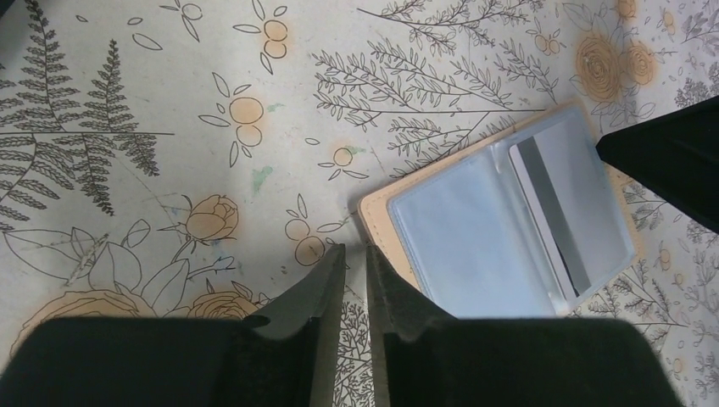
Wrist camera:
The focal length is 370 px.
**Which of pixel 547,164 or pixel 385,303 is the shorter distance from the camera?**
pixel 385,303

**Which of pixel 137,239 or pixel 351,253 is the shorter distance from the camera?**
pixel 137,239

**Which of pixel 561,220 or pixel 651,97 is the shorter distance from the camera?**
pixel 561,220

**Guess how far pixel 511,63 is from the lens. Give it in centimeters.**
19.6 centimetres

